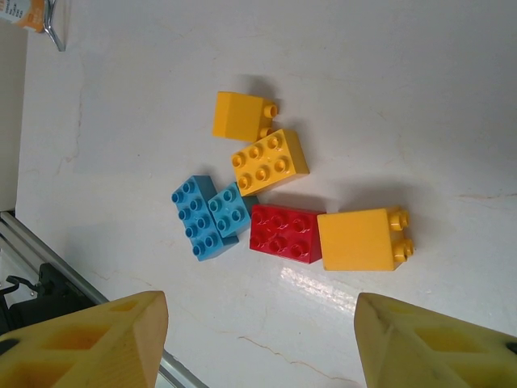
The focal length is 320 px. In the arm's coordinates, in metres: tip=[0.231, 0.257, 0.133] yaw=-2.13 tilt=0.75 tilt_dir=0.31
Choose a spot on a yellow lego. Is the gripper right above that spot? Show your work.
Yellow lego: at (365, 240)
Going straight down, the gripper lands at: (359, 257)
Error right in the image ≈ 0.003 m
Error up in the image ≈ 0.009 m
Image right, in the arm's axes = (cos(yaw), sin(yaw)) = (cos(-2.13), sin(-2.13)) = (-0.531, -0.848)
Image up, in the arm's axes = (-sin(yaw), cos(yaw)) = (0.848, -0.531)
Move = error right × image right + error up × image up = 0.003 × (-0.531, -0.848) + 0.009 × (0.848, -0.531) = (0.006, -0.007) m
New position = tip + move = (0.231, 0.257) + (0.006, -0.007) = (0.237, 0.250) m
Length of the move = √(0.006² + (-0.007)²) = 0.009 m
Lined up (within 0.02 m)? 0.009 < 0.02, so yes
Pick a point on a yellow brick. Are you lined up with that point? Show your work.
Yellow brick: at (245, 116)
Going straight down, the gripper lands at: (359, 257)
Error right in the image ≈ -0.083 m
Error up in the image ≈ 0.086 m
Image right, in the arm's axes = (cos(yaw), sin(yaw)) = (cos(-2.13), sin(-2.13)) = (-0.531, -0.848)
Image up, in the arm's axes = (-sin(yaw), cos(yaw)) = (0.848, -0.531)
Move = error right × image right + error up × image up = -0.083 × (-0.531, -0.848) + 0.086 × (0.848, -0.531) = (0.117, 0.025) m
New position = tip + move = (0.231, 0.257) + (0.117, 0.025) = (0.348, 0.282) m
Length of the move = √(0.117² + 0.025²) = 0.120 m
Lined up (within 0.02 m)? 0.120 ≥ 0.02, so no
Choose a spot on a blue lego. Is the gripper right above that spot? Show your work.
Blue lego: at (191, 198)
Going straight down, the gripper lands at: (359, 257)
Error right in the image ≈ -0.142 m
Error up in the image ≈ 0.028 m
Image right, in the arm's axes = (cos(yaw), sin(yaw)) = (cos(-2.13), sin(-2.13)) = (-0.531, -0.848)
Image up, in the arm's axes = (-sin(yaw), cos(yaw)) = (0.848, -0.531)
Move = error right × image right + error up × image up = -0.142 × (-0.531, -0.848) + 0.028 × (0.848, -0.531) = (0.099, 0.106) m
New position = tip + move = (0.231, 0.257) + (0.099, 0.106) = (0.330, 0.363) m
Length of the move = √(0.099² + 0.106²) = 0.145 m
Lined up (within 0.02 m)? 0.145 ≥ 0.02, so no
